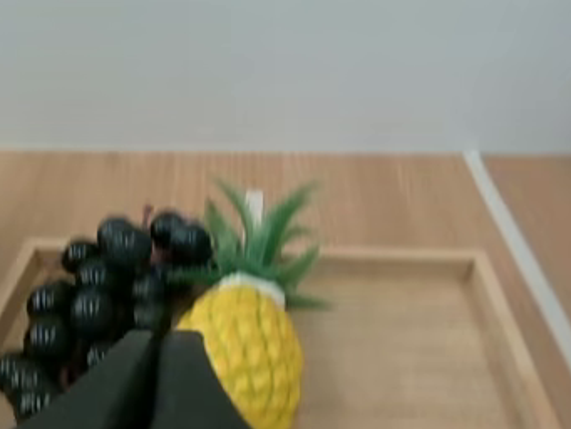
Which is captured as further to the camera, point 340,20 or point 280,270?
point 340,20

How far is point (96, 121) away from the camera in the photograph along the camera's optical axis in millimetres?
490

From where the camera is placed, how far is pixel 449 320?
13.58 inches

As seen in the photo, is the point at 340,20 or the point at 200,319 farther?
the point at 340,20

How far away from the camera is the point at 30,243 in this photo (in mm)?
363

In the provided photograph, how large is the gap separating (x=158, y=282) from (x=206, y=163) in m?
0.195

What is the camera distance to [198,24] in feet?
1.464

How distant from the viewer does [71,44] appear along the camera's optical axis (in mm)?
453

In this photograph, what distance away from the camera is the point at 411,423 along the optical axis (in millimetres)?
293

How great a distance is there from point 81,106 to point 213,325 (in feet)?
0.951

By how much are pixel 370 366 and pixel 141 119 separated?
0.888 ft

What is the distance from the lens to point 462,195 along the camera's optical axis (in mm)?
460

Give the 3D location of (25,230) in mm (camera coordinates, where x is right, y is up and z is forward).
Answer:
(-170, -10, 415)

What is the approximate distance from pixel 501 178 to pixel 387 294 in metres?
0.169

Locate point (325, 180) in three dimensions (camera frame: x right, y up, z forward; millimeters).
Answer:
(28, 25, 474)

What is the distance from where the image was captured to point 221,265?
0.306 meters

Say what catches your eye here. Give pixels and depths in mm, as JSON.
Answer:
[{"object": "pineapple", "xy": [252, 344], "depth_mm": 250}]

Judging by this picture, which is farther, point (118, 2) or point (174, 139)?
point (174, 139)
